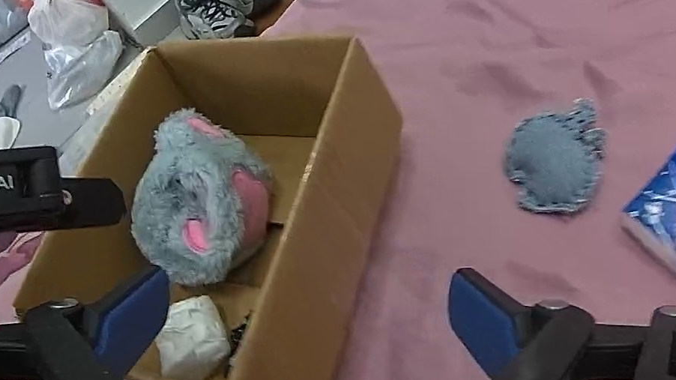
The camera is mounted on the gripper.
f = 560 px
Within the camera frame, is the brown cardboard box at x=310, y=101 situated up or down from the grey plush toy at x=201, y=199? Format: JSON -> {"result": "up"}
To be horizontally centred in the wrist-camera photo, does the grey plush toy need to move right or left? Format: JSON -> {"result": "right"}
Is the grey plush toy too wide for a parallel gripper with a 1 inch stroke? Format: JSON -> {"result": true}
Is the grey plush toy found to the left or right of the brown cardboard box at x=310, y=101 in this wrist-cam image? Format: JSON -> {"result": "left"}
